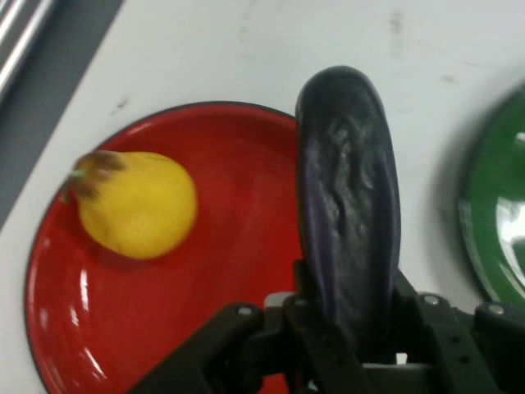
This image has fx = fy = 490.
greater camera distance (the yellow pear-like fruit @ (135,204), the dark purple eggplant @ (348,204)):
the yellow pear-like fruit
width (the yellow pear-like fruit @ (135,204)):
7.7 cm
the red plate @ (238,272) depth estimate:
35.1 cm
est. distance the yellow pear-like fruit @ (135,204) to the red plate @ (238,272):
8.8 cm
